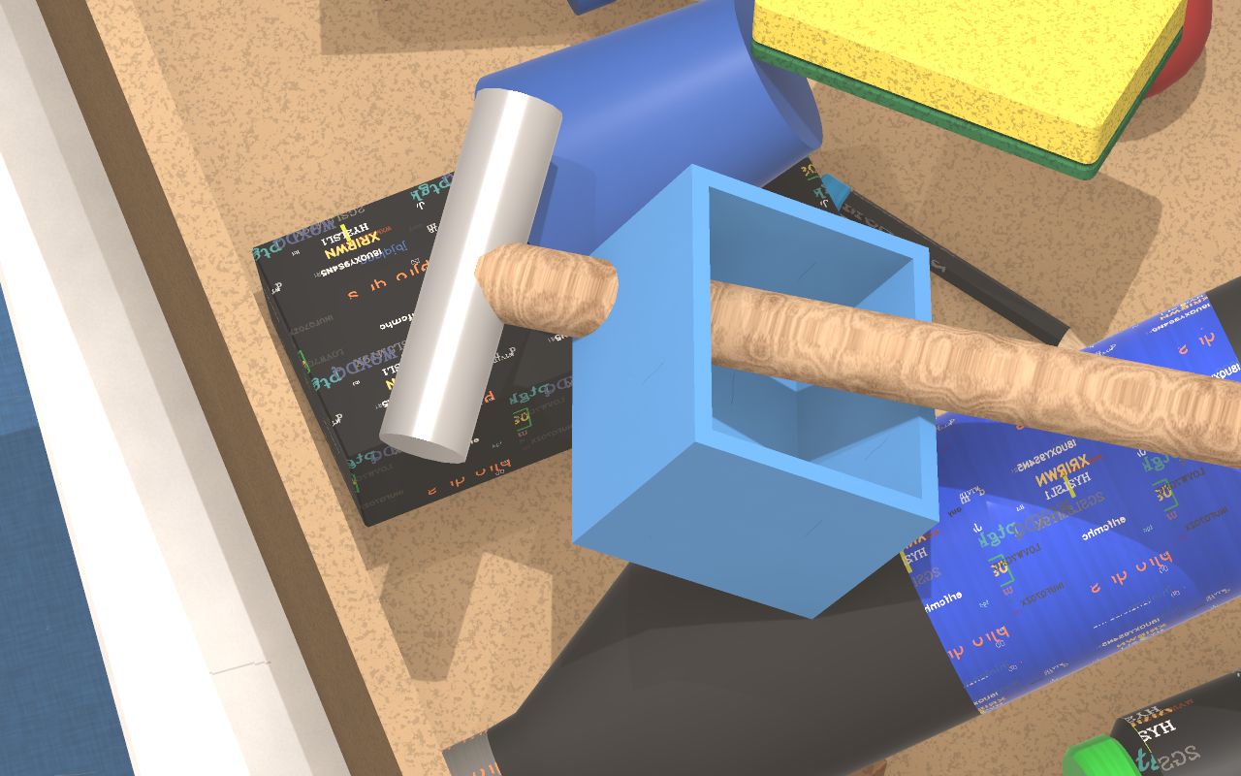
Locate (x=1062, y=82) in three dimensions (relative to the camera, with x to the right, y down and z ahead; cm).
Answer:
(13.2, -9.1, 167.2)

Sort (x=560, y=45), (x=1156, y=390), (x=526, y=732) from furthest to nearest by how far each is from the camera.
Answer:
(x=560, y=45), (x=526, y=732), (x=1156, y=390)

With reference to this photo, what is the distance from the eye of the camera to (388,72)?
6.111 ft

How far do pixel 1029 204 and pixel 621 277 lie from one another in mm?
248

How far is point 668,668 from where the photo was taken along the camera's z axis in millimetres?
1668

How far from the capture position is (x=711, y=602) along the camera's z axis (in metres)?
1.671

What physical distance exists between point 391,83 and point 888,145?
167 millimetres

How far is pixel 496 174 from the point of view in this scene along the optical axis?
166.6cm

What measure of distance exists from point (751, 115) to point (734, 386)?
0.086 meters

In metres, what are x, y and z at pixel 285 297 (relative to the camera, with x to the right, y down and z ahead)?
(-0.107, -0.029, 1.791)

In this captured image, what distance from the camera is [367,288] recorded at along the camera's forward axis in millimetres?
1789

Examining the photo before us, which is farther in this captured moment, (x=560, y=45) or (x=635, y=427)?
(x=560, y=45)

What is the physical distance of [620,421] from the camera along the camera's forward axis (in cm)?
162.1

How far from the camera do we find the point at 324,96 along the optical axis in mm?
1860

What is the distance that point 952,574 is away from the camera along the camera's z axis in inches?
65.29

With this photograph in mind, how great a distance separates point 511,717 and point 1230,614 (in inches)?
9.96

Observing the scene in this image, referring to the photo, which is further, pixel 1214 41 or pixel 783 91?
pixel 1214 41
